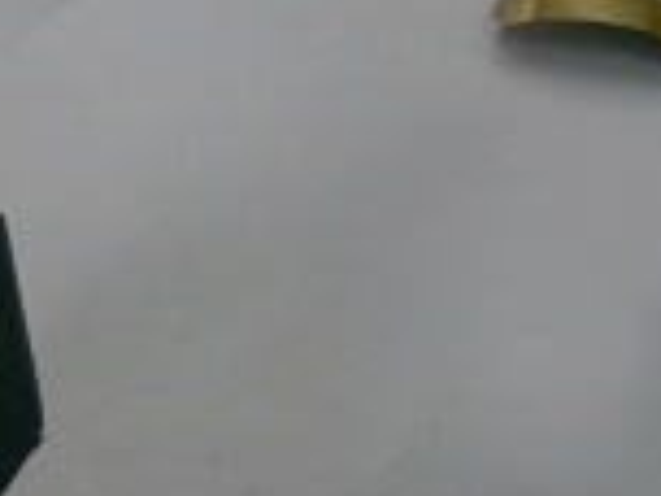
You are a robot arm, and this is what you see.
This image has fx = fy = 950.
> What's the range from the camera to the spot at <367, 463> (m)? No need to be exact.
From where the picture was taken, the spot at <367, 463> is about 0.15 metres away.
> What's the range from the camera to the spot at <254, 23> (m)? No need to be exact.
From where the picture was taken, the spot at <254, 23> is about 0.21 metres away.
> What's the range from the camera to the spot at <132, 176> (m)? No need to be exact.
From where the picture was taken, the spot at <132, 176> is about 0.19 metres away.
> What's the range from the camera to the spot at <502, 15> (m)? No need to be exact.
From where the picture was taken, the spot at <502, 15> is about 0.19 metres away.
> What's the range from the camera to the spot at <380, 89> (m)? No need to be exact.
From where the picture was taken, the spot at <380, 89> is about 0.19 metres away.
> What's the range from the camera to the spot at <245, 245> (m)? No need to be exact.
From where the picture was taken, the spot at <245, 245> is about 0.18 metres away.
